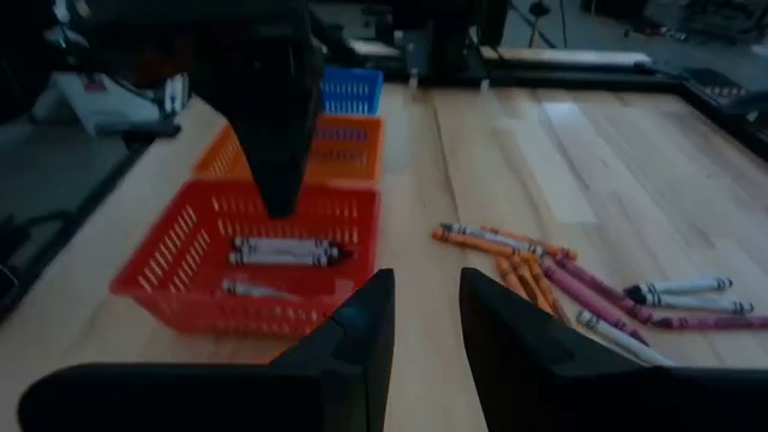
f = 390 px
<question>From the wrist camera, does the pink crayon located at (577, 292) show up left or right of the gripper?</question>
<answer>right</answer>
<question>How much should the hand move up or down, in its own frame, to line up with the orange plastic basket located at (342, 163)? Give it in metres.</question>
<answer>down by 0.035 metres</answer>
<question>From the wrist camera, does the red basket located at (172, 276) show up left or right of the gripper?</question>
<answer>left</answer>
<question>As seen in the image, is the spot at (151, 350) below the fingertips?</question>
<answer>yes</answer>
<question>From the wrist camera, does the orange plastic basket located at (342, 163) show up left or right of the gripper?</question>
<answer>left</answer>
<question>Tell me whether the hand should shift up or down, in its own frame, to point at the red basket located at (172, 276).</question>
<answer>down</answer>
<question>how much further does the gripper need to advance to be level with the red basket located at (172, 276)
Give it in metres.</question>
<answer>0.144 metres</answer>
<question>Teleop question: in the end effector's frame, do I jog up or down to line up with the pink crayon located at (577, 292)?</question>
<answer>down</answer>
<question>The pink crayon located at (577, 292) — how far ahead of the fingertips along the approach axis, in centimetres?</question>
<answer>16.4 centimetres</answer>
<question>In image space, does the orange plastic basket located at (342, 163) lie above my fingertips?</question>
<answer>yes</answer>
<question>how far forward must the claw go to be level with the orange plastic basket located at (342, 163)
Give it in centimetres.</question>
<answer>30.9 centimetres</answer>
